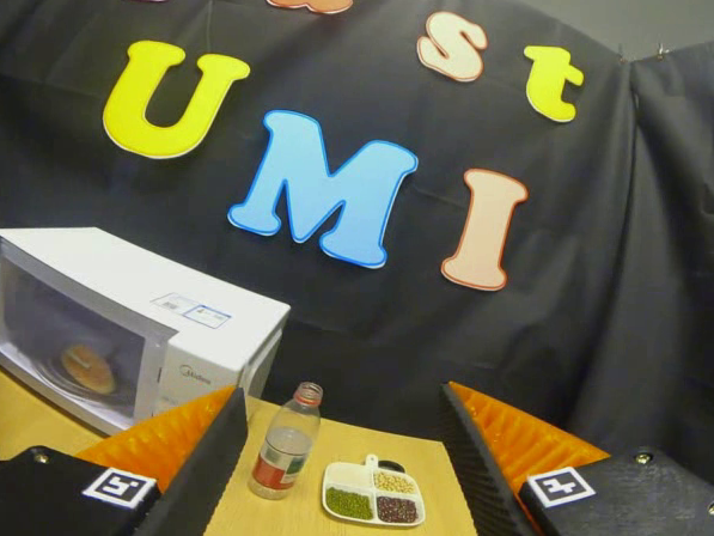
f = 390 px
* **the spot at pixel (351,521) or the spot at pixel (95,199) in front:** The spot at pixel (351,521)
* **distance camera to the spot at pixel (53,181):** 700 mm
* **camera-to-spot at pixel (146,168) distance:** 743 mm
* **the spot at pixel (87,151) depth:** 705 mm
